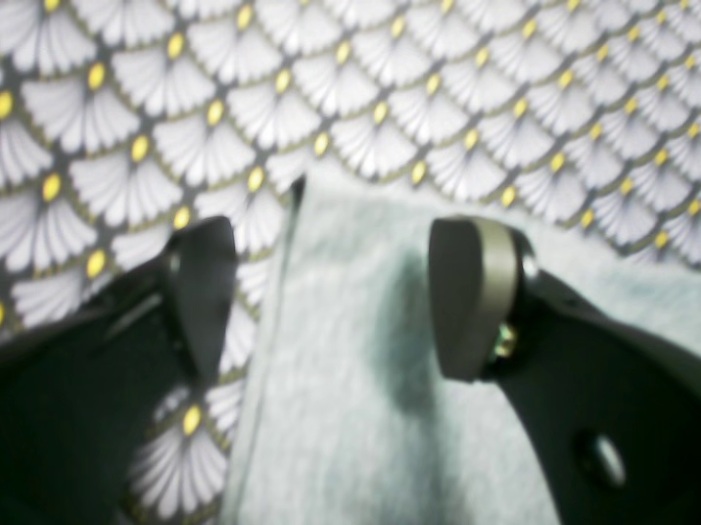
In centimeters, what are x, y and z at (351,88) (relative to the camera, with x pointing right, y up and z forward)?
(0.0, 7.3, 16.7)

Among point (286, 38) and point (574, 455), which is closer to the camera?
point (574, 455)

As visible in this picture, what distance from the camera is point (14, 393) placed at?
5.2 cm

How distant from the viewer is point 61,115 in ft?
0.445

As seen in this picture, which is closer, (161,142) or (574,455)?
(574,455)

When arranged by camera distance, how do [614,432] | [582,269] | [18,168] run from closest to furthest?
[614,432] → [18,168] → [582,269]

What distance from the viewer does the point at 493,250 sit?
0.082 meters

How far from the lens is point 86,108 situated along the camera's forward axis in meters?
0.138

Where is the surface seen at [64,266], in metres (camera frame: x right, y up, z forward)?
(-0.095, -0.001, 0.127)

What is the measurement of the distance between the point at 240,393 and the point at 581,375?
0.339ft

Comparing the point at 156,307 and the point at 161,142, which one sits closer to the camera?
the point at 156,307

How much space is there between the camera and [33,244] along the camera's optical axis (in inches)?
4.94

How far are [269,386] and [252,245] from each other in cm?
5.1

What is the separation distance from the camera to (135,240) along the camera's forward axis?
13.5cm

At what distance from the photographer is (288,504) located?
0.419ft

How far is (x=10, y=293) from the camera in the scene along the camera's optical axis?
0.121 m

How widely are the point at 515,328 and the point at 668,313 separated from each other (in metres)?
0.150

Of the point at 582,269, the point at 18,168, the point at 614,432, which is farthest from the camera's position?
the point at 582,269

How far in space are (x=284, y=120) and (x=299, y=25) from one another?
0.044 m

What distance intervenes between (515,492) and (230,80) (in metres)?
0.189

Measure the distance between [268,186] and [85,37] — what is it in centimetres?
8.6

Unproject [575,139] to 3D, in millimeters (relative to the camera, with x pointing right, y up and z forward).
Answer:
(107, 59, 194)

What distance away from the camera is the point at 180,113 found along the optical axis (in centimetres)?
14.6
